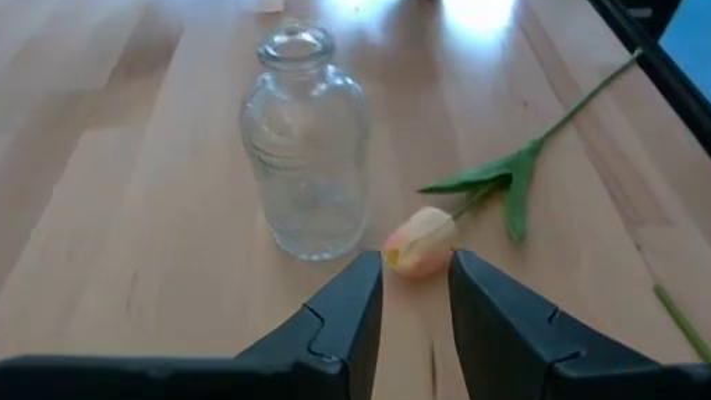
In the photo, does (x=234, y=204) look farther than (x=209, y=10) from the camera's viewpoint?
No

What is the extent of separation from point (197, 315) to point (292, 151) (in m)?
0.12

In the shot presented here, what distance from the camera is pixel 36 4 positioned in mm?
500

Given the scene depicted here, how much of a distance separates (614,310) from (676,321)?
3.6 centimetres

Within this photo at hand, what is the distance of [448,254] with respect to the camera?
10.44 inches

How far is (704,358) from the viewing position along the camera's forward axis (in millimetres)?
247

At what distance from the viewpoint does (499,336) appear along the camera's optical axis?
7.3 cm

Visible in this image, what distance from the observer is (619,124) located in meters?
0.37

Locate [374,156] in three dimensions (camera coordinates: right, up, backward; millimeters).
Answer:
(15, 33, -346)

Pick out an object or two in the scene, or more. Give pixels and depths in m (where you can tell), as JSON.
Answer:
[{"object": "pale peach tulip", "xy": [417, 240], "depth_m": 0.256}, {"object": "clear glass vase", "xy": [306, 148]}]

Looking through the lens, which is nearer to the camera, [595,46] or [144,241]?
[144,241]

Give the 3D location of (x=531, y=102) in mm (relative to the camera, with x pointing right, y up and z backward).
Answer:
(154, 85, -388)

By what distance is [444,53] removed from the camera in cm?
43.7

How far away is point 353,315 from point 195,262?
237mm

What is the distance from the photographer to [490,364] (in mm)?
78

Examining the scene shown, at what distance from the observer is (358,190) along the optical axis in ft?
0.85

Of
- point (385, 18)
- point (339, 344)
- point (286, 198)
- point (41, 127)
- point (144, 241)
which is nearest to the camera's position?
point (339, 344)

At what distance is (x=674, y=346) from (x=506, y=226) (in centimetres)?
11.6
